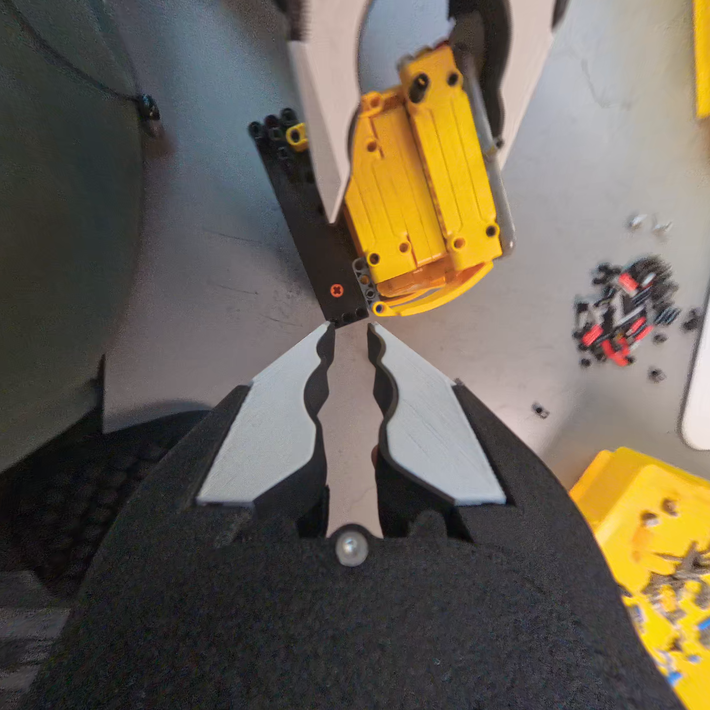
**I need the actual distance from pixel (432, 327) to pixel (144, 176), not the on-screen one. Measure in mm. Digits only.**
236

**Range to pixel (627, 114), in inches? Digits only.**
9.1

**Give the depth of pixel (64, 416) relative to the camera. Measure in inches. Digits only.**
8.4

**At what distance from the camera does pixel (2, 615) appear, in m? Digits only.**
1.044

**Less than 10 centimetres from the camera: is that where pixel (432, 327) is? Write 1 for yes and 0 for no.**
0

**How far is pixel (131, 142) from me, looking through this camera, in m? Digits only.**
0.196

